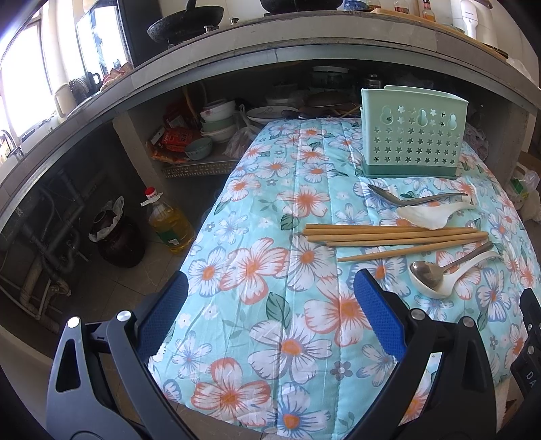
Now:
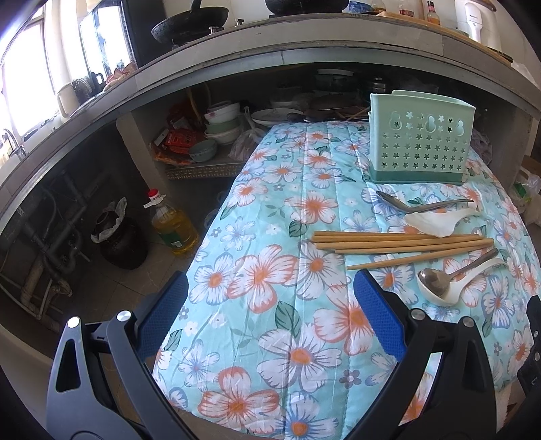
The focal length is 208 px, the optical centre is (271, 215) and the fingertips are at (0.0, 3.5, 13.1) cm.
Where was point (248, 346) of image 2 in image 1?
[239, 336]
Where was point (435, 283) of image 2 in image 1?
[427, 275]
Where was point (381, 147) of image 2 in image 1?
[373, 142]
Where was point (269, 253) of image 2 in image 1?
[261, 246]
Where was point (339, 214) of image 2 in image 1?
[331, 208]
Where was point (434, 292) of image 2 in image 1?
[426, 284]
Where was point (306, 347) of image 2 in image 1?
[297, 338]
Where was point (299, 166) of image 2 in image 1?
[292, 161]
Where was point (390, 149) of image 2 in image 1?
[382, 143]
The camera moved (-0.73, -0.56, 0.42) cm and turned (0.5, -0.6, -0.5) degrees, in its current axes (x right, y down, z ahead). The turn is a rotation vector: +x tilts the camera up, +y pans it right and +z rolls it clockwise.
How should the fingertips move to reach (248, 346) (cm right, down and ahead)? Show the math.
Same point in image 1: (239, 336)
Lens distortion: too large to triangulate
Depth by eye ≈ 15.7 cm
Right of the camera ≈ -2.1 cm
Down from the camera ≈ 11.5 cm
From the fingertips = (right, down, depth) − fingertips = (-2.1, 11.5, 15.7) − (0.0, 3.5, 13.1) = (-2.1, 8.0, 2.6) cm
Would closing now pinch that exact spot? no
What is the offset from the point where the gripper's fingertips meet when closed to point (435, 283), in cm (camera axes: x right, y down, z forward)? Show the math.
Same point in image 1: (427, 275)
Lens distortion: too large to triangulate
Depth by eye ≈ 15.0 cm
Right of the camera ≈ 16.1 cm
Down from the camera ≈ 6.7 cm
From the fingertips = (right, down, depth) − fingertips = (16.1, 6.7, 15.0) − (0.0, 3.5, 13.1) = (16.1, 3.2, 1.9) cm
Would closing now pinch that exact spot? no
